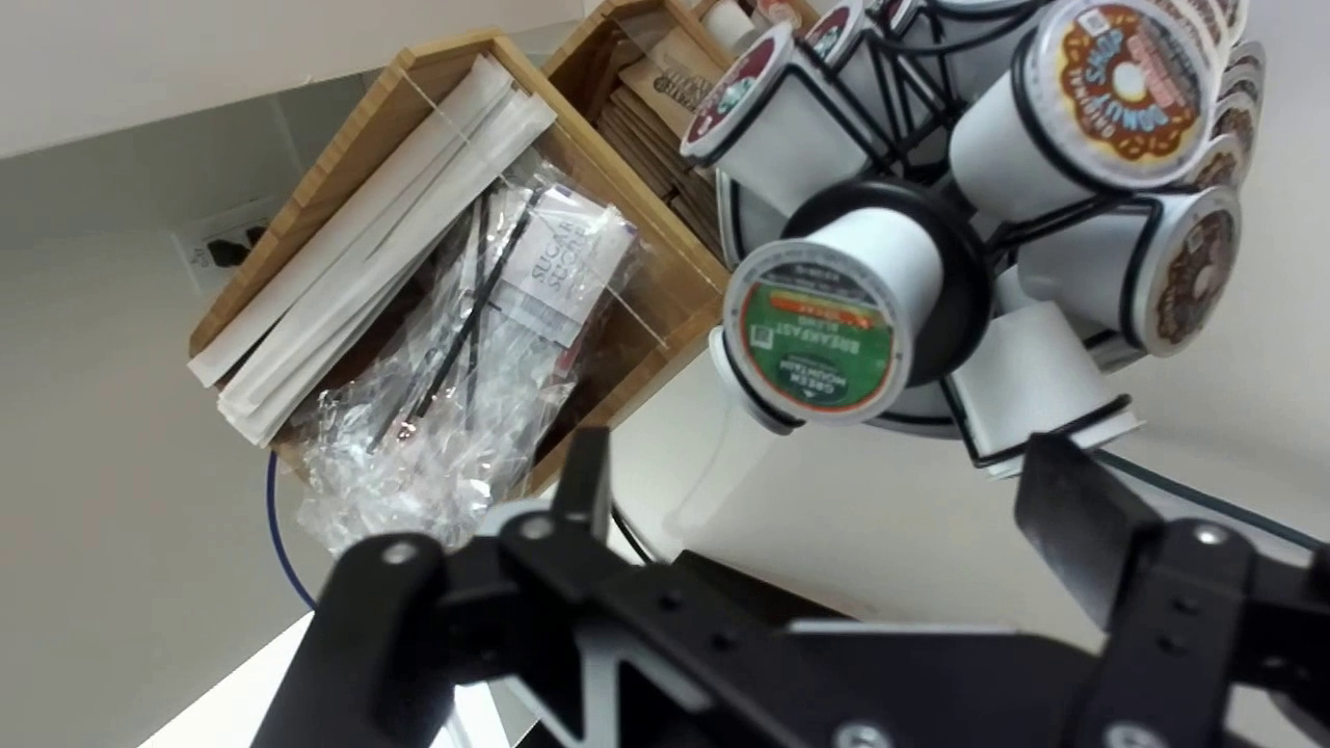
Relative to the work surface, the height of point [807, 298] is 0.382 m.
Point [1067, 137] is 0.340 m above the work surface.
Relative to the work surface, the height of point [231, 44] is 0.358 m.
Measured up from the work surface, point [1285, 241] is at 0.000 m.
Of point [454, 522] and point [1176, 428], point [1176, 428] is lower.
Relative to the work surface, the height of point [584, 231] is 0.303 m.
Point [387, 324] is 0.359 m above the work surface.
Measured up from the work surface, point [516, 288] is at 0.328 m.
